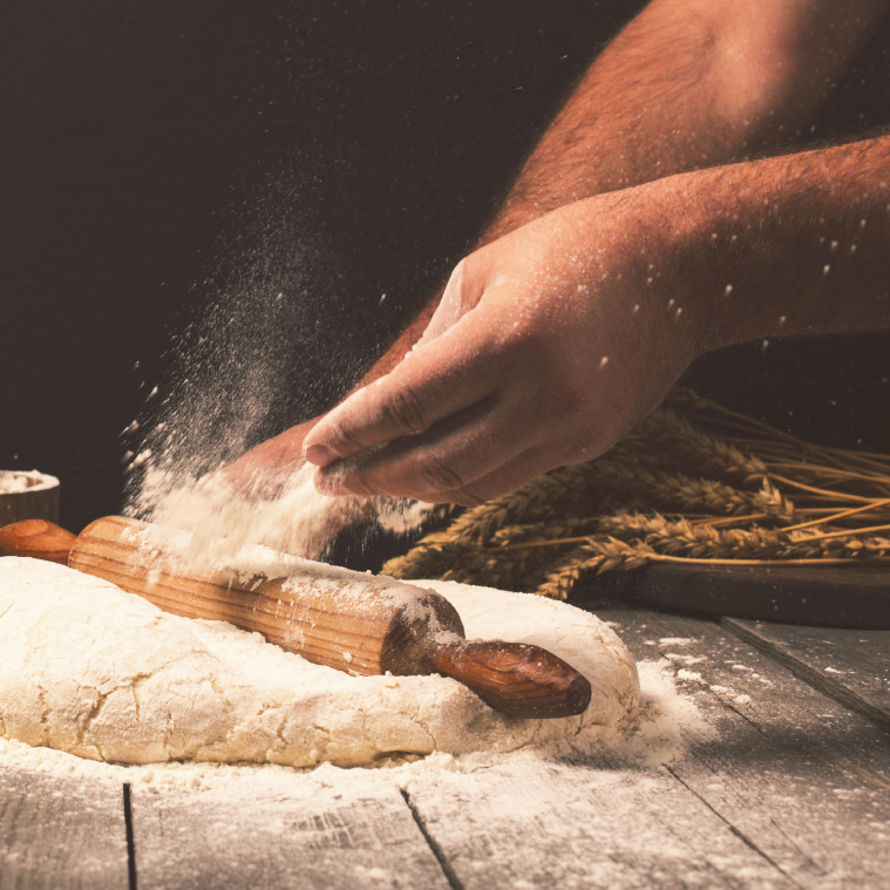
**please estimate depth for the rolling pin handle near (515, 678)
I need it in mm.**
596 millimetres

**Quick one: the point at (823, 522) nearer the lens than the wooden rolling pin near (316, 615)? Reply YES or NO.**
NO

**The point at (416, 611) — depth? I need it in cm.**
64.7 centimetres

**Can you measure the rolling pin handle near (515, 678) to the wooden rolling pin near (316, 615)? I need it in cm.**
10.5 centimetres

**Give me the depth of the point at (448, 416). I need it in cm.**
63.9 centimetres

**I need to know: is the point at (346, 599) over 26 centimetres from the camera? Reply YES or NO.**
YES

